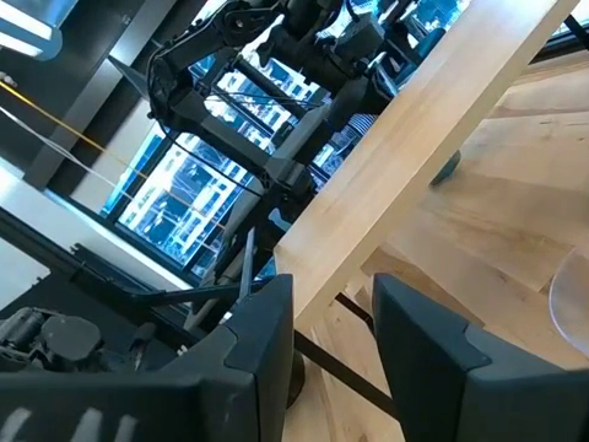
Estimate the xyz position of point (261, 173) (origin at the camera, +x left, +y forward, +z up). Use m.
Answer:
(0.061, 0.756, 0.090)

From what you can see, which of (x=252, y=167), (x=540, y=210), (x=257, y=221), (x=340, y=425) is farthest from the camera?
(x=257, y=221)

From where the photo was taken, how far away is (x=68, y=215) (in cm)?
338.9

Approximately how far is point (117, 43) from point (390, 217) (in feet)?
12.122

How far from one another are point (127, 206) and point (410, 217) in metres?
3.434

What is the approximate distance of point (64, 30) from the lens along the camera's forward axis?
3.208 metres

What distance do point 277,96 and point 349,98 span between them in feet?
3.402

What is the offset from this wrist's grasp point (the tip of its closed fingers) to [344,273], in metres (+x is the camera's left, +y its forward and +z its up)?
(-0.020, 0.148, -0.015)

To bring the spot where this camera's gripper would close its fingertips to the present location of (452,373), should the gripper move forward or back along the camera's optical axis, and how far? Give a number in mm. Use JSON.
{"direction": "back", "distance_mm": 47}

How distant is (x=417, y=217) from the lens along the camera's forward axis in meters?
0.542

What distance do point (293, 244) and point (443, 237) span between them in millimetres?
184

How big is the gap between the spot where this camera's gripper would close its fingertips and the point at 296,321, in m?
0.160

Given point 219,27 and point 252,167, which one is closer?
point 219,27

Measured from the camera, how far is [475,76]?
26.7 cm

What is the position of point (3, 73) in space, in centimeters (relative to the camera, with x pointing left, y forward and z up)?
(234.6, 320.2, 119.1)

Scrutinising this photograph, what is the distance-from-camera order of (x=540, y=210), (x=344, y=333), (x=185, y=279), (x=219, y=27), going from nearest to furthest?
(x=540, y=210)
(x=344, y=333)
(x=219, y=27)
(x=185, y=279)

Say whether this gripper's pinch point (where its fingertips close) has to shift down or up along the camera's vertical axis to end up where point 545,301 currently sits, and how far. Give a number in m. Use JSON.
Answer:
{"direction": "down", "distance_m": 0.041}

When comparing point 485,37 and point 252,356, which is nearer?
point 252,356

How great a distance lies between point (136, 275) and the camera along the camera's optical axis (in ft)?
11.554

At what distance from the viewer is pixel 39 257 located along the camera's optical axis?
0.722 meters

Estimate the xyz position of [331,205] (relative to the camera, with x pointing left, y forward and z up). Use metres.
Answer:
(-0.035, 0.372, 0.014)

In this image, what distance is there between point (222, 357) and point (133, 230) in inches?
150.74

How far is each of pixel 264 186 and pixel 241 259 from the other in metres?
0.430

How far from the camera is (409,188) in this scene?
249 millimetres

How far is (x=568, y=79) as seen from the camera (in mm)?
450

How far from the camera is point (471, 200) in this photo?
45.8 cm
